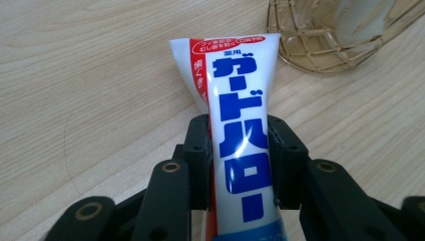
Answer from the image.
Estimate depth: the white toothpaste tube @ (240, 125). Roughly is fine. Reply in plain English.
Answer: It's about 8 centimeters away.
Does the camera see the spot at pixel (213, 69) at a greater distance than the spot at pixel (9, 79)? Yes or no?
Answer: no
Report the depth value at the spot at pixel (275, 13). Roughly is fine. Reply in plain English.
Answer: Close to 11 centimeters.
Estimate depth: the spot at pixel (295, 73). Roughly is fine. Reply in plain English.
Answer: Maybe 14 centimeters.
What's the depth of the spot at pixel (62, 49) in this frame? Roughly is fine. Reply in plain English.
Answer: It's 14 centimeters away.
